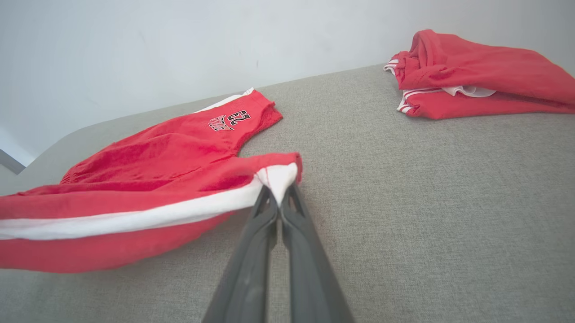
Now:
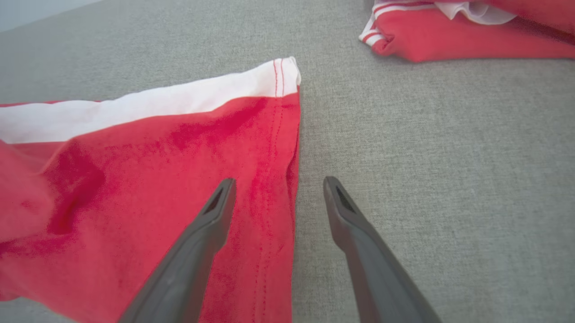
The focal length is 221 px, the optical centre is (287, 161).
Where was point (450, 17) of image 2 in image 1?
[452, 94]
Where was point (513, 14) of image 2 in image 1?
[493, 90]
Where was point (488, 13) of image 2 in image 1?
[477, 91]
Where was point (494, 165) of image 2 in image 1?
[500, 170]
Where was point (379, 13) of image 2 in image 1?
[408, 95]
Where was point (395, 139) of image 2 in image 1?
[431, 159]
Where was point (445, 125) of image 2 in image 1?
[462, 150]
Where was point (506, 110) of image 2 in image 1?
[501, 141]
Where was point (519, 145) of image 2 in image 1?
[515, 159]
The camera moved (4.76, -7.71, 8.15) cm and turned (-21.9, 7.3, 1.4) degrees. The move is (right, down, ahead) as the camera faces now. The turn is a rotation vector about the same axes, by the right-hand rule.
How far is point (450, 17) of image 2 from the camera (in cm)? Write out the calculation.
In image 1: (452, 94)
Lens distortion: too large to triangulate
Depth by eye ≈ 14.5 cm
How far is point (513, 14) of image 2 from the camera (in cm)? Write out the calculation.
In image 1: (493, 90)
Lens distortion: too large to triangulate
Depth by eye ≈ 14.3 cm
